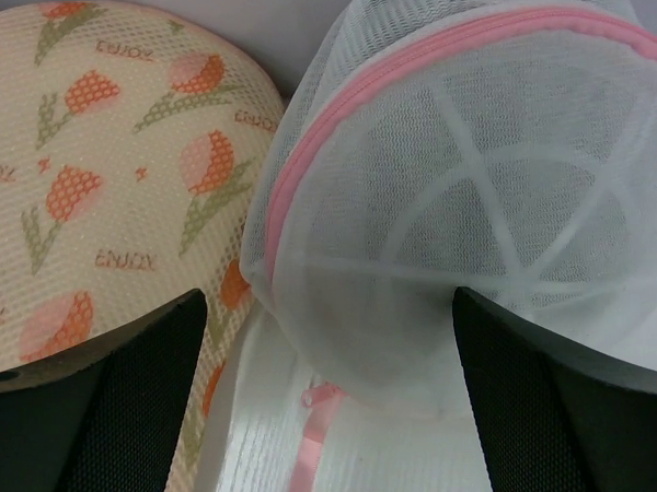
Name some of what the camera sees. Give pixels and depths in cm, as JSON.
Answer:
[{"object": "pink zipper", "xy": [412, 61], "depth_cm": 11.5}, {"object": "bag", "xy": [467, 198], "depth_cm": 13.3}, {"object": "small pink ribbon", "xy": [313, 417], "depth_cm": 20.4}, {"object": "bra", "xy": [592, 214], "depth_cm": 13.6}]

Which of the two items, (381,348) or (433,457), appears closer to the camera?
(381,348)

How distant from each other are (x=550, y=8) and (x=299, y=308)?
0.372 ft

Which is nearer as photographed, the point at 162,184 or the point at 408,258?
the point at 408,258

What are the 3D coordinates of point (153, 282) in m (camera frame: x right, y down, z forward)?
(-0.071, 0.015, 0.175)

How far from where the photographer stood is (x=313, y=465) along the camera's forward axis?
0.200 m

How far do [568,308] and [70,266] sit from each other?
188 millimetres

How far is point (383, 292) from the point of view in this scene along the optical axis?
14.5 centimetres

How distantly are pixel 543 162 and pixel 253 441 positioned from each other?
17.2cm

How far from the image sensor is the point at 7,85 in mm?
183

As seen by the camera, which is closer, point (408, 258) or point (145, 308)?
point (408, 258)

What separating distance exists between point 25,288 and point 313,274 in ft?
0.380

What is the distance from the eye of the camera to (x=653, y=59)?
0.386ft

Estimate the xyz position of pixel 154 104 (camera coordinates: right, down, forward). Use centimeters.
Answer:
(-7.6, -6.2, 18.6)

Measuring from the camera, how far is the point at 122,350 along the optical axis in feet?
0.303

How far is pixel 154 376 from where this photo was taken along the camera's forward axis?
0.348 ft

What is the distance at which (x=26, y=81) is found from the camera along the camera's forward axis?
183 mm

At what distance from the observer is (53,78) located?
0.603ft
